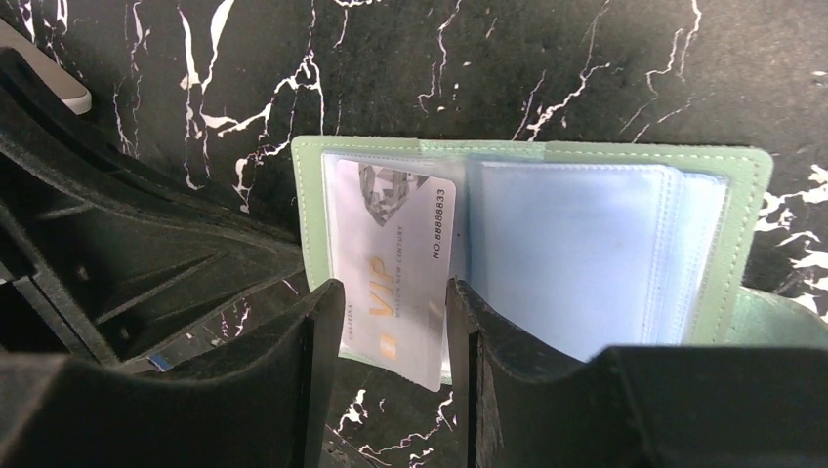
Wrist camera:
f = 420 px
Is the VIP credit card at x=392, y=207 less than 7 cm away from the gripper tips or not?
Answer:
yes
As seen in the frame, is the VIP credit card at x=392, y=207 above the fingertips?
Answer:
yes
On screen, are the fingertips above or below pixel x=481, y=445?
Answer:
above
